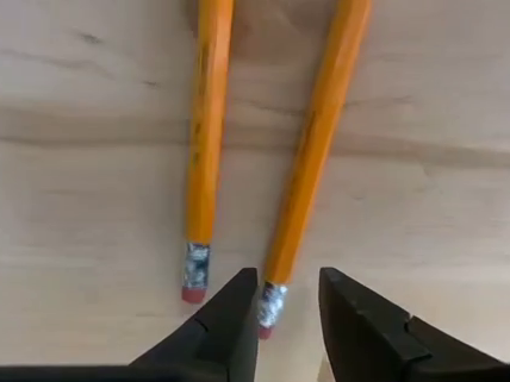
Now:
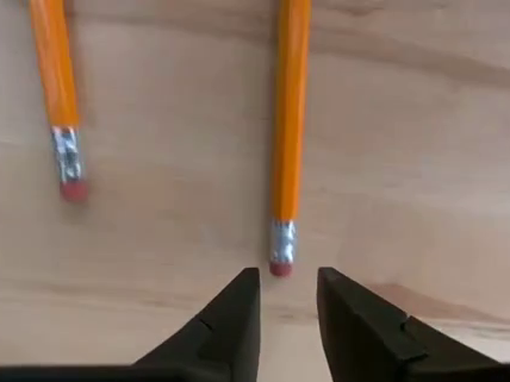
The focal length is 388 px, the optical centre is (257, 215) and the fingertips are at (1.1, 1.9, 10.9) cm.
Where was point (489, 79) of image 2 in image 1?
[468, 160]
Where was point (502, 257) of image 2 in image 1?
[493, 320]
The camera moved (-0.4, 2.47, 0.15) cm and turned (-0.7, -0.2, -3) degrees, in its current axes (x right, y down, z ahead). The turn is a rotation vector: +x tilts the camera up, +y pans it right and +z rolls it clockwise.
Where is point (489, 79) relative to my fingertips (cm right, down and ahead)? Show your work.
In image 1: (468, 160)
Lens distortion: small
With the camera's turn undone = (468, 160) rotated by (0.7, 0.2, 3) degrees = (473, 166)
Shift in y = 166 - 79 = 87 px
Pixels from centre = 166 - 215 = -49 px
Depth = (focal length · move down - pixels from centre · move ahead) / shift = (388 · 2.47 - (-49) · 0.15) / 87 = (958.36 - (-7.35)) / 87 = 965.71 / 87 = 11.1 cm
Right of the camera = (x - centre x) · depth / focal length = (489 - 257) · 11.1 / 388 = 6.6 cm
Down from the camera = (y - centre y) · depth / focal length = (79 - 215) · 11.1 / 388 = -3.9 cm
From the fingertips = (right, down, depth) - fingertips = (6.6, -3.9, 11.1) - (1.1, 1.9, 10.9) = (5.5, -5.8, 0.2) cm
Between the fingers? no
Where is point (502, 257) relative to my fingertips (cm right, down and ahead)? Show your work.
In image 1: (493, 320)
Lens distortion: small
With the camera's turn undone = (493, 320) rotated by (0.7, 0.2, 3) degrees = (488, 327)
Shift in y = 327 - 257 = 70 px
Pixels from centre = 327 - 215 = 112 px
Depth = (focal length · move down - pixels from centre · move ahead) / shift = (388 · 2.47 - 112 · 0.15) / 70 = (958.36 - 16.8) / 70 = 941.56 / 70 = 13.5 cm
Right of the camera = (x - centre x) · depth / focal length = (502 - 257) · 13.5 / 388 = 8.5 cm
Down from the camera = (y - centre y) · depth / focal length = (257 - 215) · 13.5 / 388 = 1.5 cm
From the fingertips = (right, down, depth) - fingertips = (8.5, 1.5, 13.5) - (1.1, 1.9, 10.9) = (7.4, -0.4, 2.6) cm
Between the fingers? no
